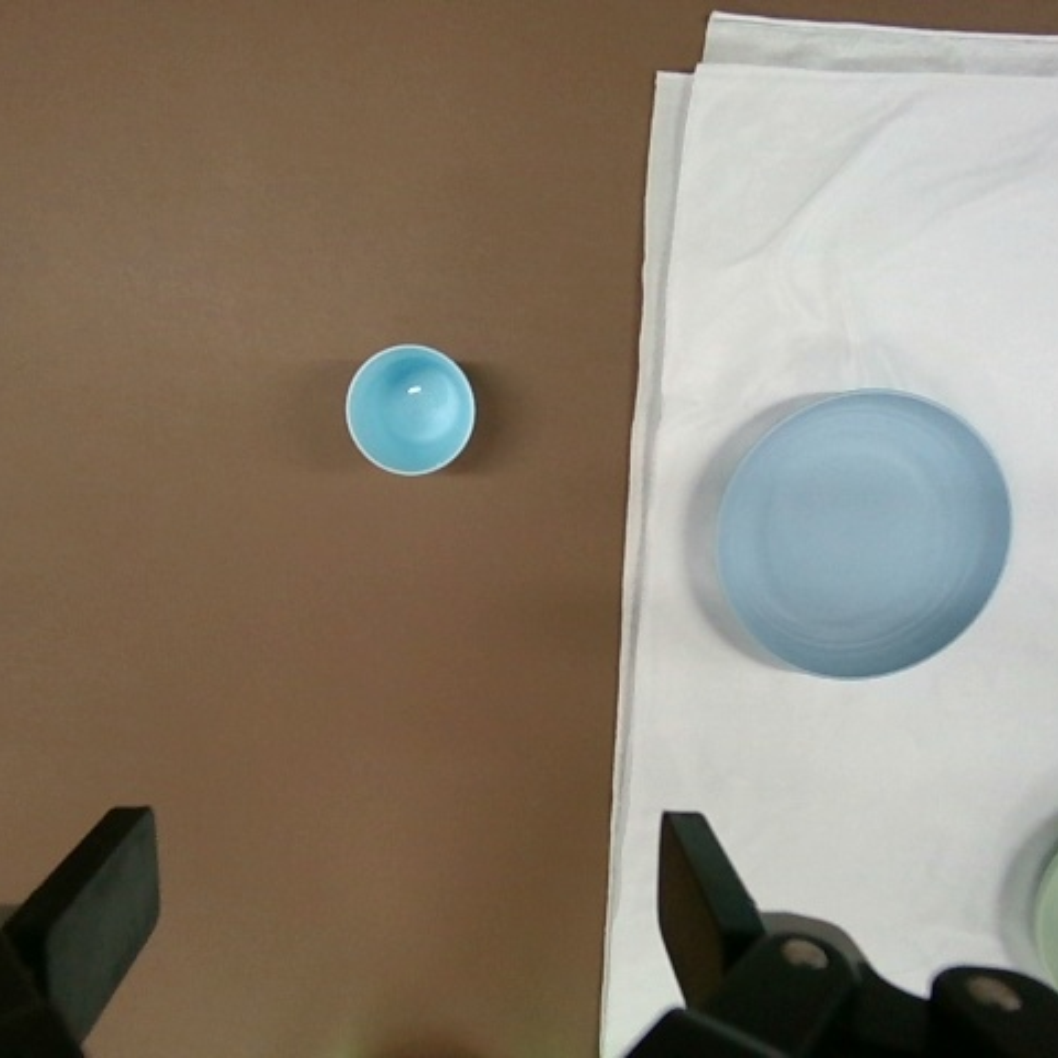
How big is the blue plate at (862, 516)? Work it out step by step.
Actual size ≈ 19.5 cm
Opposite edges: (719, 534), (1008, 534)
Size in the image = 1008 − 719 = 289 px
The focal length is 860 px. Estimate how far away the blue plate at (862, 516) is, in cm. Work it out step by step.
Depth = focal length × actual size ÷ size in the image = 860 × 19.5 ÷ 289 = 58.0 cm
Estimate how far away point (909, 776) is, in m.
0.62
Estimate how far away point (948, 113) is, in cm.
54.1
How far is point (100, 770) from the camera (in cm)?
63.0
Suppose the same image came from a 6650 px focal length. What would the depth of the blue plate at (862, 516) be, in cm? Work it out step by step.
Depth = focal length × actual size ÷ size in the image = 6650 × 19.5 ÷ 289 = 448.7 cm
